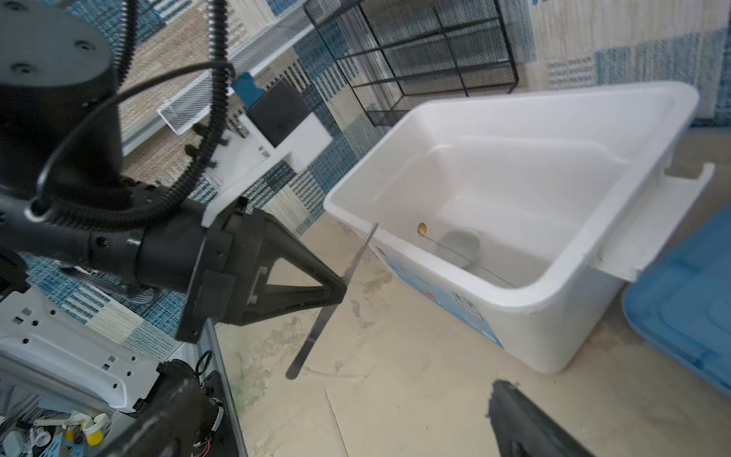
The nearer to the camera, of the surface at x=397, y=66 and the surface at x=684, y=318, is the surface at x=684, y=318.
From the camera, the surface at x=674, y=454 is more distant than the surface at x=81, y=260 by 9.6 cm.
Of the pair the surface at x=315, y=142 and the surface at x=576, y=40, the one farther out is the surface at x=576, y=40.
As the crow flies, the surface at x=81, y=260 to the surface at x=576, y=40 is 64.6 cm.
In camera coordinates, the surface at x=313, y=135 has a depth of 18.2 cm.
